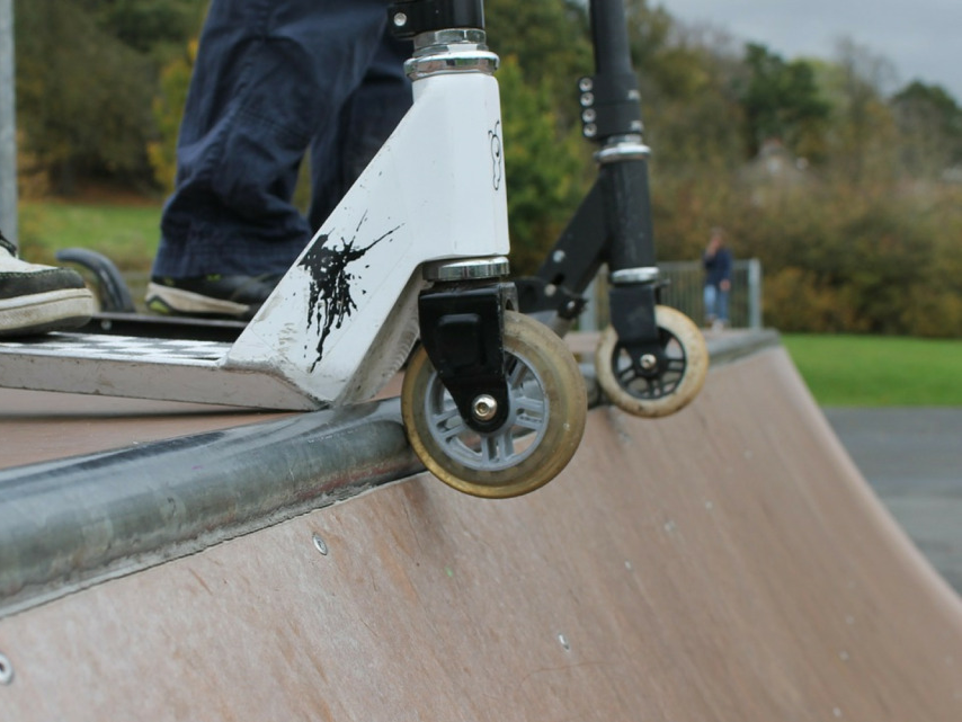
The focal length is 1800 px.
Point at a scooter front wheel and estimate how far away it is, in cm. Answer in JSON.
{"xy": [523, 427], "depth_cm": 104.4}
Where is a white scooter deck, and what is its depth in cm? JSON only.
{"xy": [26, 364], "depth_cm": 113.2}
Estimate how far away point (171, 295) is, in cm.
166.0
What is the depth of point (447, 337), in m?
1.009
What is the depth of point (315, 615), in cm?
88.0
